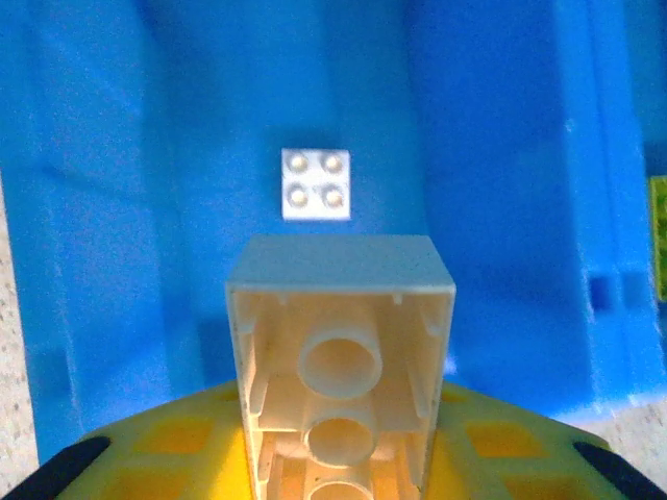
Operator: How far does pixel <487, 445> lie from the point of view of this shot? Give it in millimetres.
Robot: That's 66 mm.
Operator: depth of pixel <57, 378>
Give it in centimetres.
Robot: Approximately 10.0 cm.
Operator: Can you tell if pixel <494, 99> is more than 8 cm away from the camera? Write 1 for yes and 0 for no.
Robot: 1
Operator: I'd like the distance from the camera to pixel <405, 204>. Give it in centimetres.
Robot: Roughly 21.3 cm.
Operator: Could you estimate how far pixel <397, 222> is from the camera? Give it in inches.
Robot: 8.4 in, roughly.
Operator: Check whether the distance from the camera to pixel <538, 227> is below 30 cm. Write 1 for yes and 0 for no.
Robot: 1
